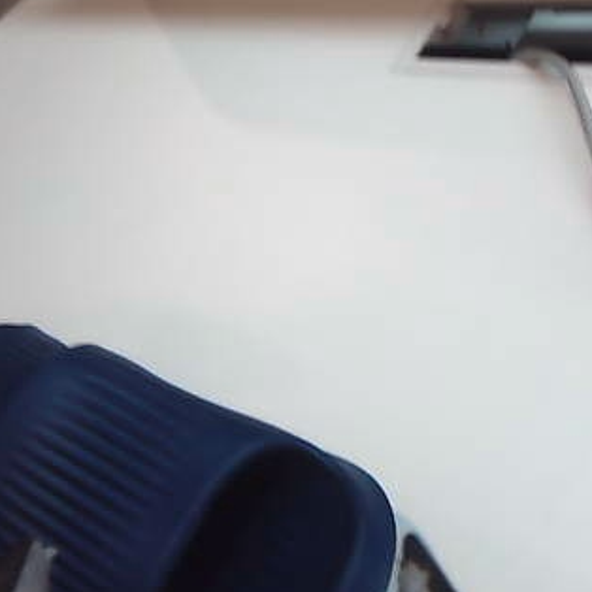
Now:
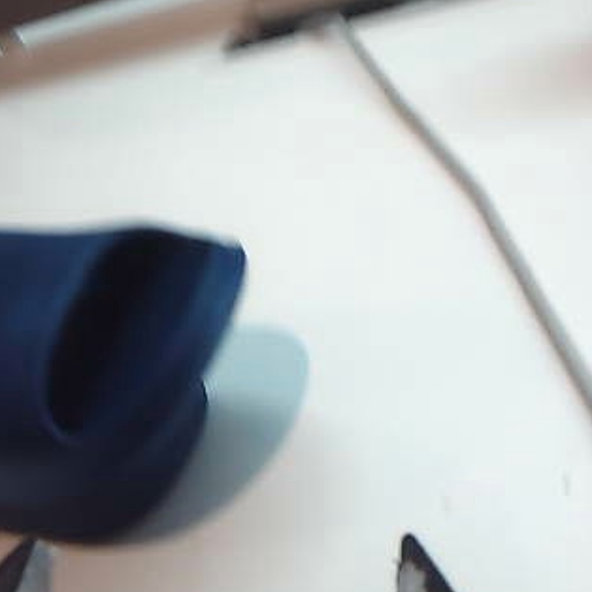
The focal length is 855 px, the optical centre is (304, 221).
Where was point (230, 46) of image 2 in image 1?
[430, 44]
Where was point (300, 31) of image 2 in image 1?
[515, 59]
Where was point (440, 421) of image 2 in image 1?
out of view
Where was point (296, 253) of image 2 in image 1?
[456, 411]
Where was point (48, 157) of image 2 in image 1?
[205, 133]
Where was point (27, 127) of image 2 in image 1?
[191, 78]
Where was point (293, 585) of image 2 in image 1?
out of view
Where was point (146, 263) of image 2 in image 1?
[280, 475]
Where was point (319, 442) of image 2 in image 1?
out of view
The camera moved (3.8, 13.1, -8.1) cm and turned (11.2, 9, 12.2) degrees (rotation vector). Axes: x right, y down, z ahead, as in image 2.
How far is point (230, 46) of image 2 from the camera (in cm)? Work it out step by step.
Match in image 1: (430, 44)
Lens distortion: small
With the camera's turn undone = (430, 44) rotated by (-11.2, -9, -12.2) degrees = (273, 206)
Disparity in y = 206 - 46 = 160 px
Pixels from centre = 206 - 221 = -15 px
Depth = (focal length * move down - pixels from centre * move ahead) / disparity = (855 * 13.1 - (-15) * (-8.1)) / 160 = (11200.5 - 121.5) / 160 = 11079 / 160 = 69.2 cm
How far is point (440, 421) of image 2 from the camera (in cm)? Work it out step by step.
Match in image 1: out of view, so can't triangulate
Estimated depth ≈ 33.0 cm
